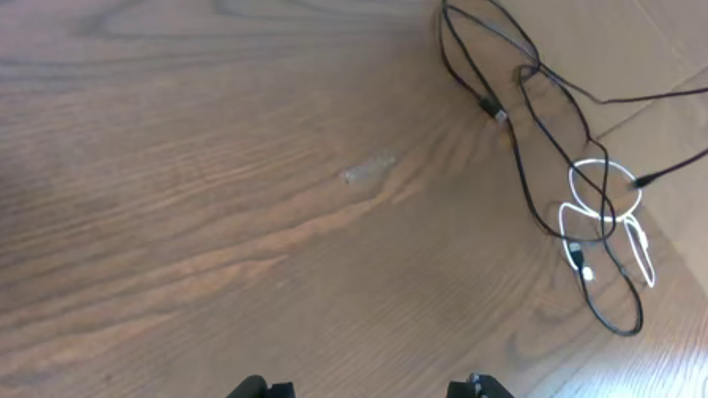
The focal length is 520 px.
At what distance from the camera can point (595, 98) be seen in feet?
2.731

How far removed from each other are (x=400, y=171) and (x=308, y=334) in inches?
8.68

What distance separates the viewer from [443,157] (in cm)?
60.7

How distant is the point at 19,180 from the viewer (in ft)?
1.150

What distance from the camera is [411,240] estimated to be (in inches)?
20.27

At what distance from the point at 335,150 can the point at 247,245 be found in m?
0.151

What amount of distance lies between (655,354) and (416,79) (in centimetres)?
47.6

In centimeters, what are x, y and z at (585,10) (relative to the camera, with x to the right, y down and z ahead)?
(36.2, -29.5, 80.0)

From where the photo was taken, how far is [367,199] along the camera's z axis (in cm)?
51.0

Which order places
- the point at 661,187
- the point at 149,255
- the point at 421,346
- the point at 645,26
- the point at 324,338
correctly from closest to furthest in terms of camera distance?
the point at 149,255, the point at 324,338, the point at 421,346, the point at 645,26, the point at 661,187

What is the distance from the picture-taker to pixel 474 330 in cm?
50.1

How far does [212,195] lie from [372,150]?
18.9 cm

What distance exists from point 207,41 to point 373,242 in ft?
0.811

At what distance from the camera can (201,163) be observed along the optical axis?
431 millimetres

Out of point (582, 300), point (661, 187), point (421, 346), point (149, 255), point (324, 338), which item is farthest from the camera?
point (661, 187)

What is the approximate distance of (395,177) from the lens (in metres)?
0.546

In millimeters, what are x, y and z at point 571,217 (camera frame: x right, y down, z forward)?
(299, 25, 695)

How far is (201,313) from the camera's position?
0.370 metres

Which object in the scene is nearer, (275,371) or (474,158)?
(275,371)

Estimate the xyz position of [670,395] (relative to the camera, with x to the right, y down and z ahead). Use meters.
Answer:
(0.406, 0.252, 0.628)

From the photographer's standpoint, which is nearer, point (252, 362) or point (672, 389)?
point (252, 362)

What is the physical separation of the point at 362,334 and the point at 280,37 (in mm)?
323

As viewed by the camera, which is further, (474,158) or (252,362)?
(474,158)
